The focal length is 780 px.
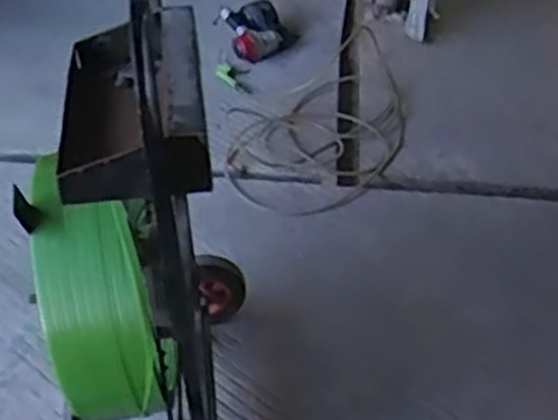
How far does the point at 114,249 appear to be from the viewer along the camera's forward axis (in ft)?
4.08

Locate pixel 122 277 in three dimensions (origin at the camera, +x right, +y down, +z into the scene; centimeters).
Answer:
(-24.5, 10.6, 125.4)

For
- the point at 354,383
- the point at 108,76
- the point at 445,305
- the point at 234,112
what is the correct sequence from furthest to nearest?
the point at 234,112, the point at 445,305, the point at 354,383, the point at 108,76

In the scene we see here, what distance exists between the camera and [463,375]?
185.8cm

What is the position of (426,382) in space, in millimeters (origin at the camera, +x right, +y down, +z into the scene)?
(353, 411, 1848)

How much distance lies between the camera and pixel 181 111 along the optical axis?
1.09 m

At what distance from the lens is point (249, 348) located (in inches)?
76.46

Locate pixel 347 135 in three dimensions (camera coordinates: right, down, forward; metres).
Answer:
(0.239, -0.256, 2.708)

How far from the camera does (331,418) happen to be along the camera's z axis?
175.2 cm

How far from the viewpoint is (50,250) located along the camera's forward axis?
48.92 inches

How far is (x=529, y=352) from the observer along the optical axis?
6.340 ft

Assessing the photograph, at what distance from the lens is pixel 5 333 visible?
1.96 meters

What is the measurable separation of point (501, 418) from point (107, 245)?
1037 millimetres

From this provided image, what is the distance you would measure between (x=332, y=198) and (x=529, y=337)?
2.469ft

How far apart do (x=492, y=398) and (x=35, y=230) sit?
3.686 feet

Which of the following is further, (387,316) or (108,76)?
(387,316)

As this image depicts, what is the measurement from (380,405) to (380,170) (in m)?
0.98

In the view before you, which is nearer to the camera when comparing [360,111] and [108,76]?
[108,76]

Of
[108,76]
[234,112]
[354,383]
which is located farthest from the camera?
[234,112]

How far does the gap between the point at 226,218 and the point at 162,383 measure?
3.218 feet

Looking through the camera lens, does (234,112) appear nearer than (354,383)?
No

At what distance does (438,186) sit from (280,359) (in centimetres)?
96.3

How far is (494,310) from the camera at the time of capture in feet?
6.64
